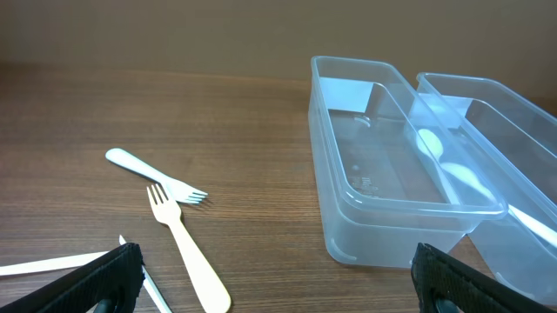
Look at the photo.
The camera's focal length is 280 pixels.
**For 'the gripper does not have the white plastic fork near (186, 195) on its ___ side' to be accurate in the camera view, which word goes in the blank, right or left? Return JSON.**
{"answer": "right"}

**For the longest reach from an image edge to the white plastic fork near (186, 195), should the arm enter from the right or left edge? Return JSON.**
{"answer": "right"}

